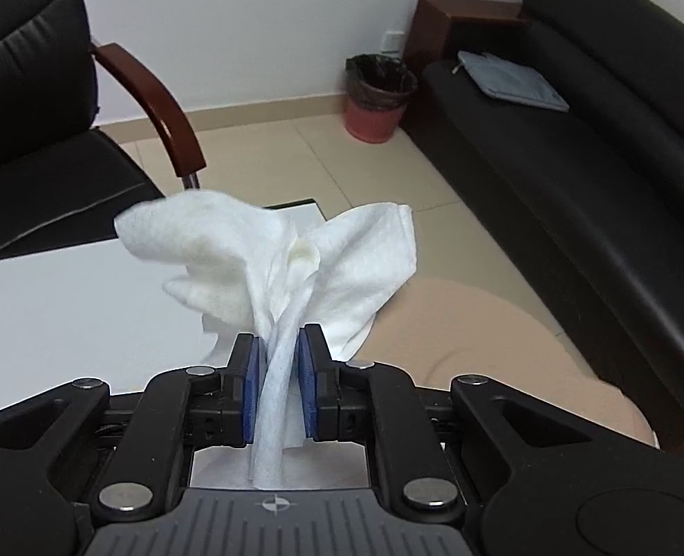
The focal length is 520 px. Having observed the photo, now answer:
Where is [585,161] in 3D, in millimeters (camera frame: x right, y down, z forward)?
(780, -346, 1494)

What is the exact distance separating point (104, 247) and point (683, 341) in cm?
131.4

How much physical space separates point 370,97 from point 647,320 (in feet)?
3.842

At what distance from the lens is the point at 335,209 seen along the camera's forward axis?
1.653 metres

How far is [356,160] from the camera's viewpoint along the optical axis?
183.4 centimetres

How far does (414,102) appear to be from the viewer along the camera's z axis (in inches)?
72.29

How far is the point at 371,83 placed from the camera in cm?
188.2

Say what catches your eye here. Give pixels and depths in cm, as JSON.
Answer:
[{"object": "crumpled white paper towel", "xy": [266, 259], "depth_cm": 15.9}]

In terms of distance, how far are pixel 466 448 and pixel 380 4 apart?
1.898 meters

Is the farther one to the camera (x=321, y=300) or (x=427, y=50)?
(x=427, y=50)

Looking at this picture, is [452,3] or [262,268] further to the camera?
[452,3]

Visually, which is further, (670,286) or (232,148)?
(232,148)

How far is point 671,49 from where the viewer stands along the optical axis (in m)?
1.394

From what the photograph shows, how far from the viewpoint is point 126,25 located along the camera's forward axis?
133.0 cm

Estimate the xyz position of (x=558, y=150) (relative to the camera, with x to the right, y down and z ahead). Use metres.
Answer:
(0.682, -0.377, 1.488)

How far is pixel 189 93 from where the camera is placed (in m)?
1.637

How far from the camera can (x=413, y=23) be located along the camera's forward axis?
1741 mm

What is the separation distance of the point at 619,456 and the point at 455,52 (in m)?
1.862
